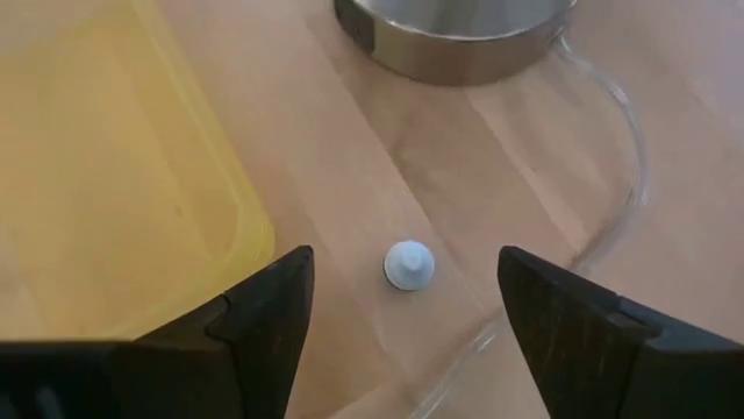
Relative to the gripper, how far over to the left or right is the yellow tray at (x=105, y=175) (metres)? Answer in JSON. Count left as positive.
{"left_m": 0.136}
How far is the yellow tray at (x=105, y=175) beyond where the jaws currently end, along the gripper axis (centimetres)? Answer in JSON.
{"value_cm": 7.3}
